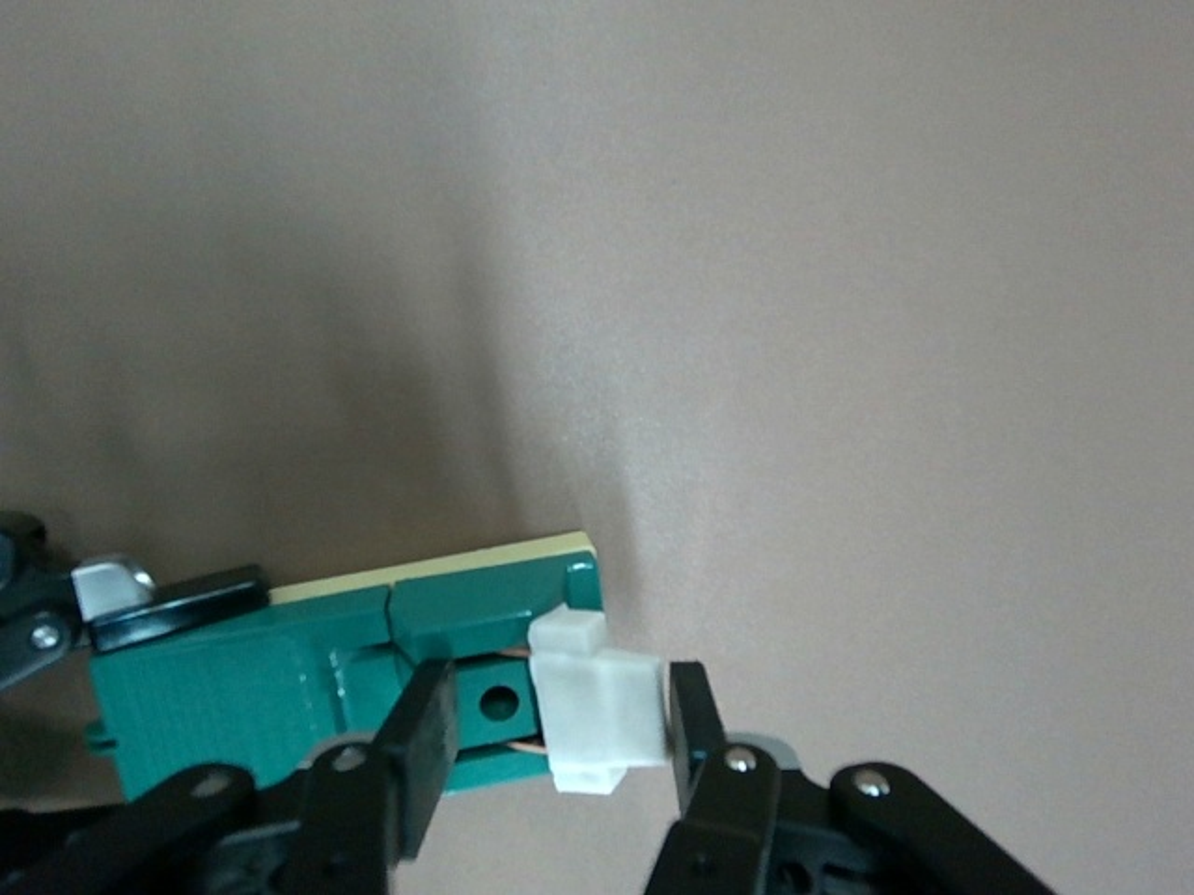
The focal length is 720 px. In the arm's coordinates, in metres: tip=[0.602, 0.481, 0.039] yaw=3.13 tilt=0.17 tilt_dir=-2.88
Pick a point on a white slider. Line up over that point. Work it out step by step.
White slider: at (597, 720)
Where the gripper would land: (554, 713)
Error right in the picture ≈ 0.009 m
Error up in the picture ≈ 0.001 m
Picture right, in the arm's axes = (cos(yaw), sin(yaw)) = (cos(3.13), sin(3.13)) = (-1.000, 0.012)
Picture up, in the arm's axes = (-sin(yaw), cos(yaw)) = (-0.012, -1.000)
Move = error right * picture right + error up * picture up = 0.009 * (-1.000, 0.012) + 0.001 * (-0.012, -1.000) = (-0.009, -0.001) m
New position = tip + move = (0.602, 0.481) + (-0.009, -0.001) = (0.593, 0.480) m
Length of the move = sqrt((-0.009)^2 + (-0.001)^2) = 0.009 m
Lined up before the move (within 0.02 m)? 0.009 < 0.02, so yes
